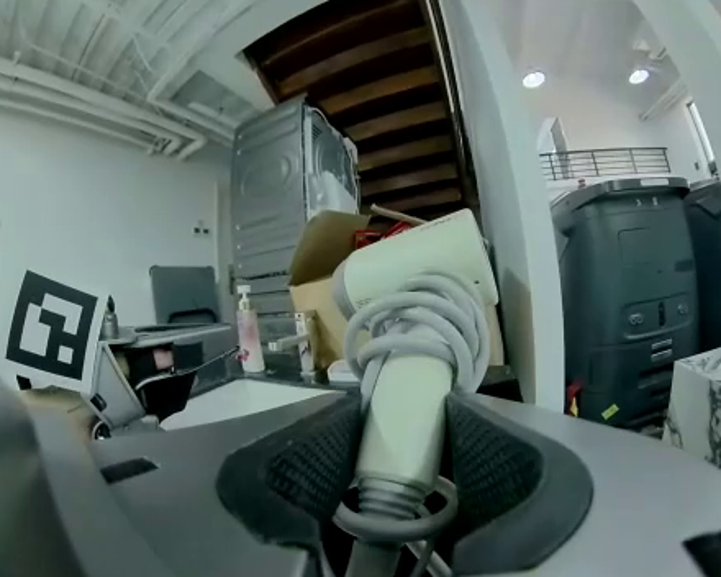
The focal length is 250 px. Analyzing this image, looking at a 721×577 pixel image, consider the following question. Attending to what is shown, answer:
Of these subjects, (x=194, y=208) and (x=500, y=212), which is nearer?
(x=500, y=212)

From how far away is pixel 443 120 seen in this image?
60.87 inches

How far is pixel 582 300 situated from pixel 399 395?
96.2 centimetres

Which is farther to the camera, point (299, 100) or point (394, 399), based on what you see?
point (299, 100)

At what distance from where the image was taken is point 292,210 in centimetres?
104.5

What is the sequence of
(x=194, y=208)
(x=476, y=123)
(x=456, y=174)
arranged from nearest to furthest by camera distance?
(x=476, y=123), (x=456, y=174), (x=194, y=208)

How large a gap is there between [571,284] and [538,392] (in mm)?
429

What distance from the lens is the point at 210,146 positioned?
245.8cm

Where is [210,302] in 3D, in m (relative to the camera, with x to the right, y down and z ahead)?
(-1.482, 0.146, 2.343)

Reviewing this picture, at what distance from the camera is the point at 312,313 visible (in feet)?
2.24

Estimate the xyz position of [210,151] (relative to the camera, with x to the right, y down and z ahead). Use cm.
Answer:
(-176.2, -150.5, 246.2)

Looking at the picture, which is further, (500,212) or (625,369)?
(500,212)

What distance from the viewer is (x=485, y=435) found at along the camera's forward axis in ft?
0.22

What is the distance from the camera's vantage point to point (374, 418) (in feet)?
0.31

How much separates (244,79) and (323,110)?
959mm

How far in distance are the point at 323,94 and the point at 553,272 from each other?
6.389 ft

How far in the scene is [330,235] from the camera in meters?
0.81

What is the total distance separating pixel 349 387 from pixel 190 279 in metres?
2.28

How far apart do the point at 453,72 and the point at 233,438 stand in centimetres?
201.6

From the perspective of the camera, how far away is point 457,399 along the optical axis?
87 mm

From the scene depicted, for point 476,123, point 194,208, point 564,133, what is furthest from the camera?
point 564,133

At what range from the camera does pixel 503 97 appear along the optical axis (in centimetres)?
60.2

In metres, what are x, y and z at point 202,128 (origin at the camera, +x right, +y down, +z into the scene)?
(-1.520, -1.423, 1.907)
